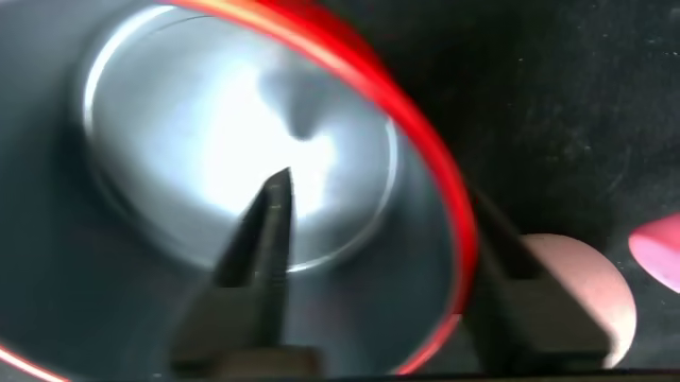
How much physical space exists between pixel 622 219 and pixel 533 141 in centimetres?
6.2

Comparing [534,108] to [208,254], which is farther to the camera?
[208,254]

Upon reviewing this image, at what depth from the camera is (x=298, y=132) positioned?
0.133m

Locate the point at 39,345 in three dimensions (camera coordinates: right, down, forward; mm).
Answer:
(-98, 52, 113)

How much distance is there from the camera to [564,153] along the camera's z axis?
0.135m

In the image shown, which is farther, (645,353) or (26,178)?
(645,353)

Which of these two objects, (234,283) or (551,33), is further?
(551,33)

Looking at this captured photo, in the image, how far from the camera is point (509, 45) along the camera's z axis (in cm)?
11.3

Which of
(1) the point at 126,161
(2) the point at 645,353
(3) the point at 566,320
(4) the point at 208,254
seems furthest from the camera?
(2) the point at 645,353

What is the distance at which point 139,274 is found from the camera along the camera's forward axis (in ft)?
0.493

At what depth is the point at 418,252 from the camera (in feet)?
0.403

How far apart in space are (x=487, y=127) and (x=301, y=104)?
0.071 metres

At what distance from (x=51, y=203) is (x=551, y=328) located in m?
0.166

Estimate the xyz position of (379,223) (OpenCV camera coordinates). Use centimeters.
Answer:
(2.1, 1.5, 15.3)

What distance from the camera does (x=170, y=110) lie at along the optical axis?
0.423ft

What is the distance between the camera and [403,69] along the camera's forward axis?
0.388 ft

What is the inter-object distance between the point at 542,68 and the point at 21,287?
0.638 ft

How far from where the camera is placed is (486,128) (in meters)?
0.130

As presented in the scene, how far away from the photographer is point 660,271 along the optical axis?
0.092 metres

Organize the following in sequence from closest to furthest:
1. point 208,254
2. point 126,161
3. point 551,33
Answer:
point 551,33 < point 126,161 < point 208,254

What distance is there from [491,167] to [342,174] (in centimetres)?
6.0

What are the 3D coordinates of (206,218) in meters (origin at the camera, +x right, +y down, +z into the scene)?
(-0.058, 0.013, 0.156)
